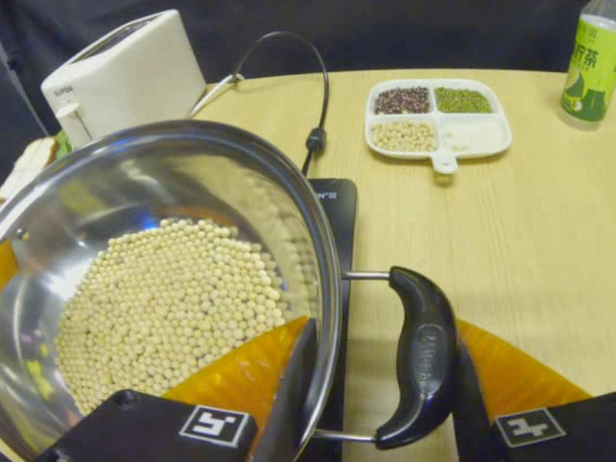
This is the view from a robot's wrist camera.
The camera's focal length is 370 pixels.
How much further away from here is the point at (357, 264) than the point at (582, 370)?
about 10.9 cm

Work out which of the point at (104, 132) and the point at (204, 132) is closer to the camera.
the point at (204, 132)

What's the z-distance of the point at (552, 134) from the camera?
about 33.2 cm

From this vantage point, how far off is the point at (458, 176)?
about 32.6 cm

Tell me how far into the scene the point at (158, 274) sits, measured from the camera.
about 22.9 cm

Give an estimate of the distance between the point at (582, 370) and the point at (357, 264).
about 20.5 cm

